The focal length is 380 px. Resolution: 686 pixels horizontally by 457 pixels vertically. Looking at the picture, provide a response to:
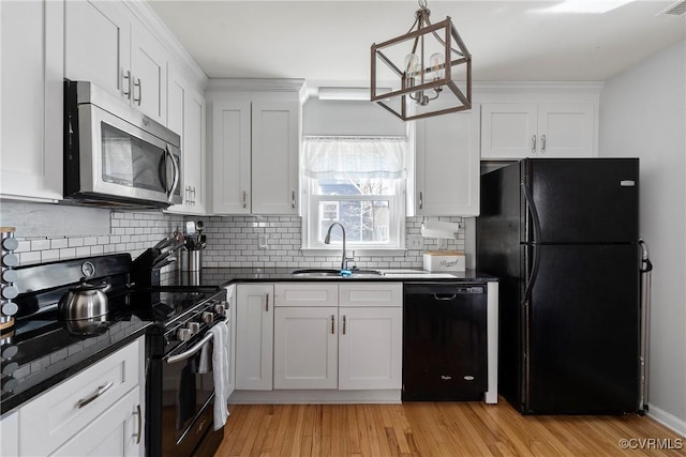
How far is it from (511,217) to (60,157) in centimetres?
260

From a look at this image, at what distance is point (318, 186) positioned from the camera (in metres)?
3.41

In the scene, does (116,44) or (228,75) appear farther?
(228,75)

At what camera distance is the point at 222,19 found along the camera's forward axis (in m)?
2.16

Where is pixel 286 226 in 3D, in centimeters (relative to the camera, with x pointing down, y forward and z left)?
(-2, 332, 49)

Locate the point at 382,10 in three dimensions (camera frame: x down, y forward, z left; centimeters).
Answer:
(-117, 203, -21)

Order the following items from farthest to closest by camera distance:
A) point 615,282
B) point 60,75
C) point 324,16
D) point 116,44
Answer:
point 615,282 → point 324,16 → point 116,44 → point 60,75

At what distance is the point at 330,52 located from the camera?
2566 mm

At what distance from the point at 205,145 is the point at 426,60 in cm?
176

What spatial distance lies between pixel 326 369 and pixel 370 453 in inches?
26.9

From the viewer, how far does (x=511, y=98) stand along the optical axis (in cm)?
309

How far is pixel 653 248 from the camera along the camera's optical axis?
2.60 m

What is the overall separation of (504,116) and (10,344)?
330cm

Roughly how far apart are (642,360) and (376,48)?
8.75ft

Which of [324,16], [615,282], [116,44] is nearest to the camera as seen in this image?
[116,44]

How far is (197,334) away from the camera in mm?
1817

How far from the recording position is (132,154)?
5.54ft

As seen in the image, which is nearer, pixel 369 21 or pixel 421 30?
pixel 421 30

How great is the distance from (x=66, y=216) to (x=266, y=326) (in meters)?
1.41

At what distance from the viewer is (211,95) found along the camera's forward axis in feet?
9.86

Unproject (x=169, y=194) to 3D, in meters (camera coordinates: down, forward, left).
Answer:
(-0.18, 2.03, 0.93)

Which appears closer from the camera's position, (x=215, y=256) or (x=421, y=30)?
(x=421, y=30)

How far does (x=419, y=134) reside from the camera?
3049 mm
